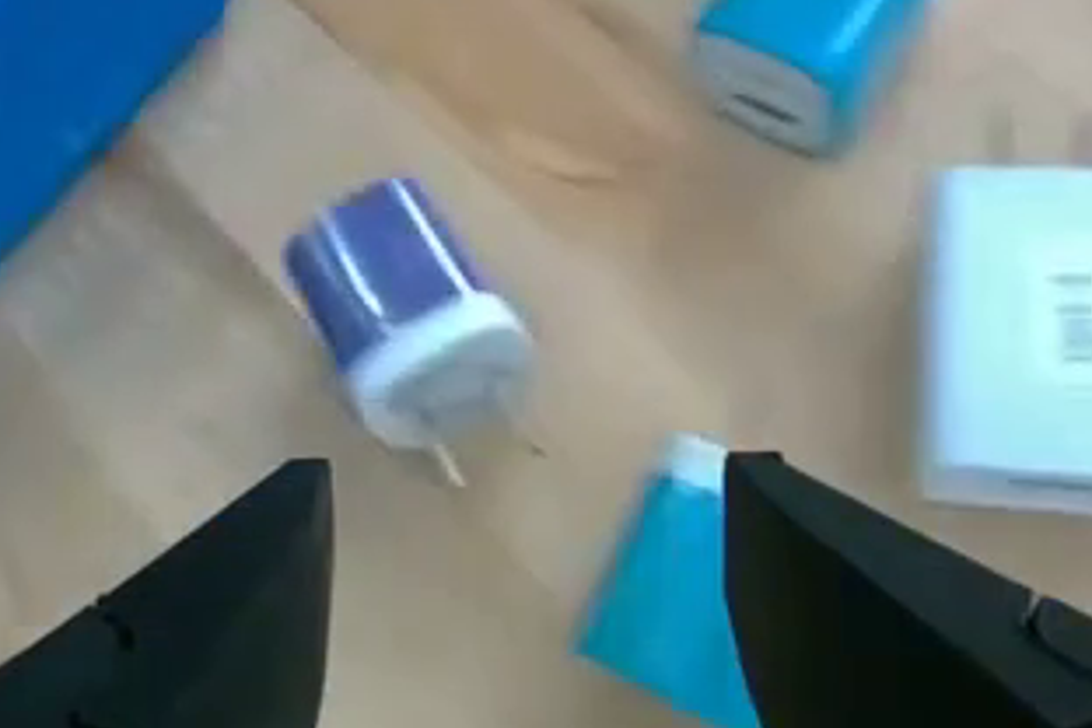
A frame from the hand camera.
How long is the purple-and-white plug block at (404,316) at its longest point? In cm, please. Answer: 4.4 cm
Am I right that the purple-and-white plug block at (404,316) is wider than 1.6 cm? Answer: yes
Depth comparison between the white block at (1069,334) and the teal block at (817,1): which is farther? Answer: the teal block
